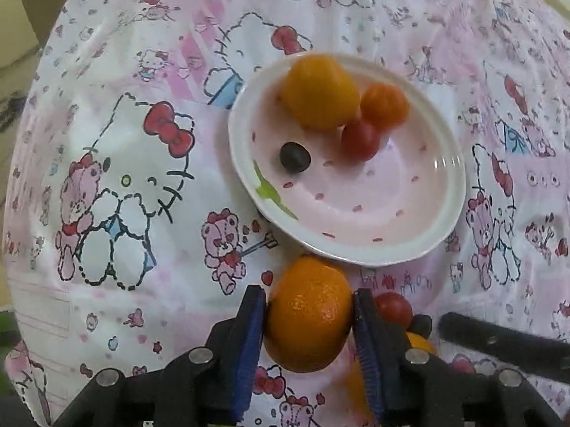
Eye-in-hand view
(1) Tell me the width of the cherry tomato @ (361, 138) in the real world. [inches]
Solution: approx. 1.2 inches
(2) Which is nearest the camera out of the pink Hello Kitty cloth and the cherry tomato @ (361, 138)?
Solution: the pink Hello Kitty cloth
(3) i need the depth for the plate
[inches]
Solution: approx. 9.8 inches
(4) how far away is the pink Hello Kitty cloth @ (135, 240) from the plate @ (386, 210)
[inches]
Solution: approx. 7.3 inches
